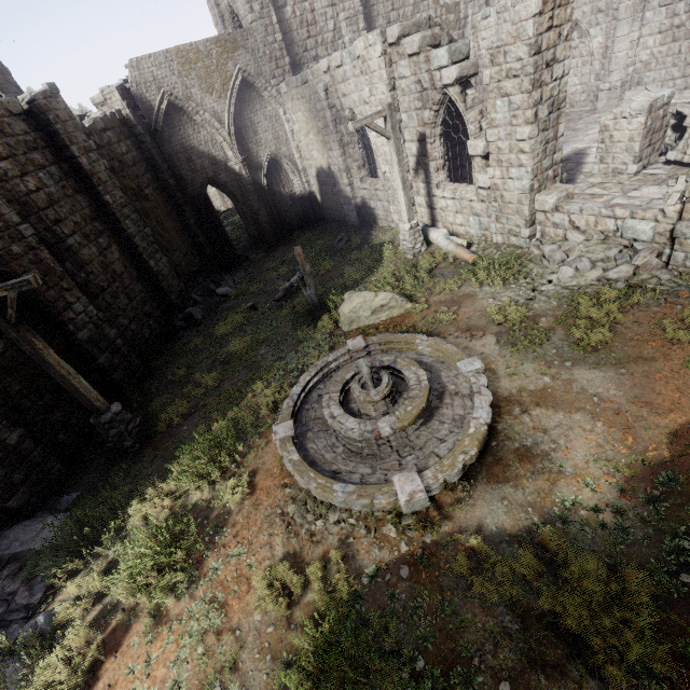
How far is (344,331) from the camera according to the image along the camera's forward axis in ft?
32.8

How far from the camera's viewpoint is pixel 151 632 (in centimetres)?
516

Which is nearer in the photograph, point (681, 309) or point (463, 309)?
point (681, 309)

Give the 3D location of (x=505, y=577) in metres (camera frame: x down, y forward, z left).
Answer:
(2.85, 4.23, -1.96)

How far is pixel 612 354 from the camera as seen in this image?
6.27 m

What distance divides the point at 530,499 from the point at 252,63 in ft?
72.8

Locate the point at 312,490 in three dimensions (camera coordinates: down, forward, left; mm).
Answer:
(2358, 5609, 535)

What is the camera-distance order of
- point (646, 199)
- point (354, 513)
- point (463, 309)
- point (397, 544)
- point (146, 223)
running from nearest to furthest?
point (397, 544) < point (354, 513) < point (463, 309) < point (646, 199) < point (146, 223)

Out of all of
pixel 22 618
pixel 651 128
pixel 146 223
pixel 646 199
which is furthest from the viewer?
pixel 146 223

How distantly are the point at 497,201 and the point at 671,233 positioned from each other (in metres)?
4.29

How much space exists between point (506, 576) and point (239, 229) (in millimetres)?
29220

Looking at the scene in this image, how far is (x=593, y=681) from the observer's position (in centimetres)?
347

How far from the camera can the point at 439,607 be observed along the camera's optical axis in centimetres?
428

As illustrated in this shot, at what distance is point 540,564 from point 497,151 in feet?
32.3

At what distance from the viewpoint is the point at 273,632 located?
4652 millimetres

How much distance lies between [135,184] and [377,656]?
18006 mm

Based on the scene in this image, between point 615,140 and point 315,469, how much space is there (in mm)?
14017

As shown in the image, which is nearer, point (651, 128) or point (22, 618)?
point (22, 618)

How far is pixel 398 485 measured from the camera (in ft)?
16.9

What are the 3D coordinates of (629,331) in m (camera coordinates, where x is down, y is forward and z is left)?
(-0.26, 6.62, -5.45)

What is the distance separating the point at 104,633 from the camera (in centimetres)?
539

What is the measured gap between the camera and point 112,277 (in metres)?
12.6

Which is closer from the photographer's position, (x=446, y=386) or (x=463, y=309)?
(x=446, y=386)
